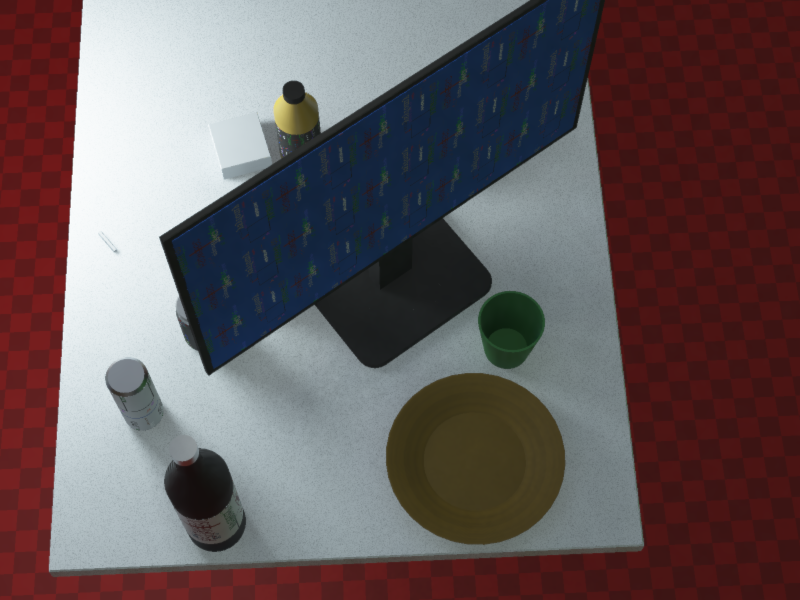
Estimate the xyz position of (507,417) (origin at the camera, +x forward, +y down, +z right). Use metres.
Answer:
(1.823, 0.154, 0.141)

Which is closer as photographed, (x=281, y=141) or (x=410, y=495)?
(x=410, y=495)

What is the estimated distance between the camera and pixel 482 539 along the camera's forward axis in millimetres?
1741

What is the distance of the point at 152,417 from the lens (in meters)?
1.79

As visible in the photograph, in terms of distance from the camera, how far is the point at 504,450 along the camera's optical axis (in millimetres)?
1807

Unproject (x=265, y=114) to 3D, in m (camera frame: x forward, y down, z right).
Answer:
(2.023, -0.271, -0.196)

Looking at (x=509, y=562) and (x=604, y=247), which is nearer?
(x=604, y=247)

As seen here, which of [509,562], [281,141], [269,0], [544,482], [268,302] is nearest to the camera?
[268,302]

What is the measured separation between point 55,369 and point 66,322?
982mm

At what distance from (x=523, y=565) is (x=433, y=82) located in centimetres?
140.0

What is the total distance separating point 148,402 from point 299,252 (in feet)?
1.00

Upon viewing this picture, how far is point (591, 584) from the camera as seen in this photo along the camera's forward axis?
104.26 inches

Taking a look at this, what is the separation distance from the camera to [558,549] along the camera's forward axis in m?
1.76

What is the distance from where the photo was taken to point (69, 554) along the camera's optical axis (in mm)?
1753

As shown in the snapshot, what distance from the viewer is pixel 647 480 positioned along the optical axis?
273.3 cm

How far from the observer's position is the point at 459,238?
1.93 metres

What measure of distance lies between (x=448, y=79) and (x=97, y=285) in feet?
2.14
